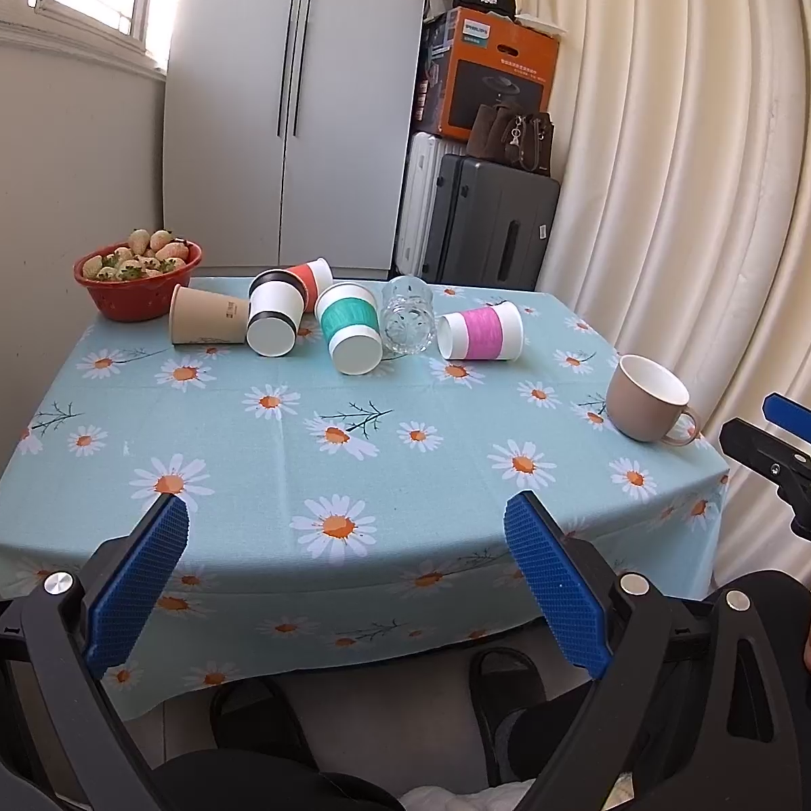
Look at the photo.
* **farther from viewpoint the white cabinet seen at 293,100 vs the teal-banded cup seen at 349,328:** white cabinet
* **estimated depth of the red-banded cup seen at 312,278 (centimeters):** 52.9
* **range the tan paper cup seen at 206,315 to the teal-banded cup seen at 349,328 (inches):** 6.3
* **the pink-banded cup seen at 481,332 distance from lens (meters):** 0.472
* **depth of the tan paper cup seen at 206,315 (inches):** 17.4
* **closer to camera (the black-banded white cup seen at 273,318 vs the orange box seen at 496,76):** black-banded white cup
